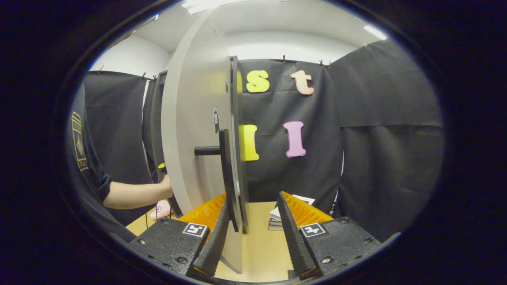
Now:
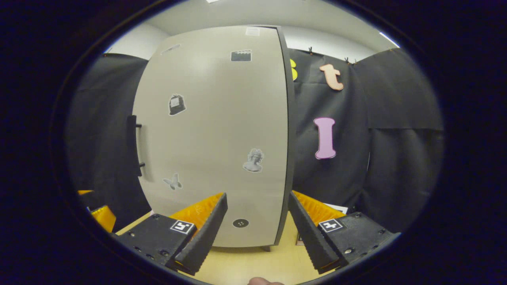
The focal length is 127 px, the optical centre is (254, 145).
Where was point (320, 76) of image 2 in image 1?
[291, 83]
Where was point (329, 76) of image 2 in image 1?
[299, 82]
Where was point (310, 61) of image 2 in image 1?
[283, 69]
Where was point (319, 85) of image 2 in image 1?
[290, 92]
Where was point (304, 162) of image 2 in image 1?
[277, 161]
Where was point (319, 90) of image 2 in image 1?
[290, 97]
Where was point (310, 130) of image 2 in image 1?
[281, 133]
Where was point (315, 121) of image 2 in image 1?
[284, 125]
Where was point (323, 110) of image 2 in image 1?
[293, 114]
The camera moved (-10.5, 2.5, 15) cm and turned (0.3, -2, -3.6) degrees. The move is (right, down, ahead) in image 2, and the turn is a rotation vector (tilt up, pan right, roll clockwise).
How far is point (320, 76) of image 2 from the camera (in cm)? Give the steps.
Match in image 1: (291, 83)
Lens distortion: too large to triangulate
Depth by eye ≈ 63.6 cm
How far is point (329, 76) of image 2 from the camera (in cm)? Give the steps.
Match in image 1: (299, 82)
Lens distortion: too large to triangulate
Depth by eye ≈ 62.2 cm
